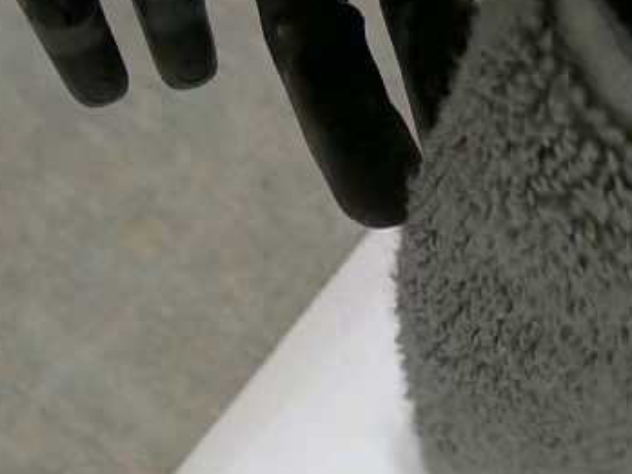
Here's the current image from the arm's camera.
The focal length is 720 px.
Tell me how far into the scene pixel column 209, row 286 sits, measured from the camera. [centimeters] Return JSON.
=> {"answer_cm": 63.5}
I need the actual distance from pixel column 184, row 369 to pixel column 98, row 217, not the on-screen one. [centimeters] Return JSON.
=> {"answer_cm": 14.9}
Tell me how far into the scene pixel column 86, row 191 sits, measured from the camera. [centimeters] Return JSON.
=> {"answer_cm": 61.0}
